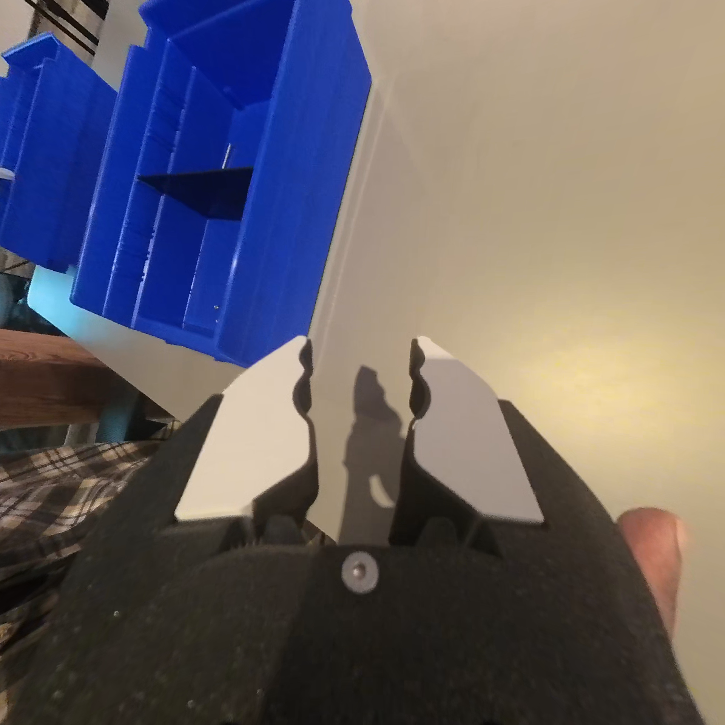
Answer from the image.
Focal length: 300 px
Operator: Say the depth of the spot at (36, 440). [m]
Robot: 2.013 m
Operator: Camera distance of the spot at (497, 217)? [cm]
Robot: 21.7 cm
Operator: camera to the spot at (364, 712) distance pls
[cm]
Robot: 3.7 cm
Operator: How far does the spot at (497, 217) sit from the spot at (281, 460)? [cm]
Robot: 22.4 cm
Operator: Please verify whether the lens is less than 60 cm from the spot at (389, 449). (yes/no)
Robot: yes
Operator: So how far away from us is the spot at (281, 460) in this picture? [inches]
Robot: 2.8 in
